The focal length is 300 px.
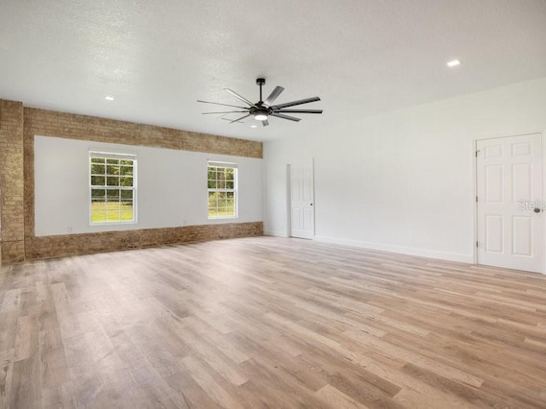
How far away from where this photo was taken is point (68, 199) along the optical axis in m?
6.10

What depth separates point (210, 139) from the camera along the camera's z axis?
8258 millimetres

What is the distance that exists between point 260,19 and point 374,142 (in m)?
4.33

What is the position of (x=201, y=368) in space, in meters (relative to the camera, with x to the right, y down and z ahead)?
(-0.49, 1.11, 2.01)

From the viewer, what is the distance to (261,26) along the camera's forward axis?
3.07 m

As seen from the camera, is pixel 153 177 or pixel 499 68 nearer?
pixel 499 68

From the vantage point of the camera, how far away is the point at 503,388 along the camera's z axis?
1.80 meters

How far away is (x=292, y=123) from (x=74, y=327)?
19.2 ft

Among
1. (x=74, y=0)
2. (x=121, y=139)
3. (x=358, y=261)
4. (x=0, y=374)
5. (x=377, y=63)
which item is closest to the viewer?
(x=0, y=374)

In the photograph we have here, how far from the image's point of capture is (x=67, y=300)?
132 inches

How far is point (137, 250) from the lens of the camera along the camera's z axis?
6675mm

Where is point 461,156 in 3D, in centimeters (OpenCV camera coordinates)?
(334, -86, 529)

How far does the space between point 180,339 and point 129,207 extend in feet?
17.5

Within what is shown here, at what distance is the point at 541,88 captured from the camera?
450 centimetres

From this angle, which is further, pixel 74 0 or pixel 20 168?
pixel 20 168

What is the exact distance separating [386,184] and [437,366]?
4.77 meters

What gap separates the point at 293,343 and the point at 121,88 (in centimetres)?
465

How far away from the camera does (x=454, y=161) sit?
538cm

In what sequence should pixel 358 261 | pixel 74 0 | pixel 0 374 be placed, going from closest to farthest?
pixel 0 374
pixel 74 0
pixel 358 261

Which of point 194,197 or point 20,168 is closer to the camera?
point 20,168

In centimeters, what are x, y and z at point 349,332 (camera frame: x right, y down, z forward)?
(65, 110, 254)

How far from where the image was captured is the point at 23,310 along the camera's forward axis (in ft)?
10.2

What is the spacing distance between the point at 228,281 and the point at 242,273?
1.59ft
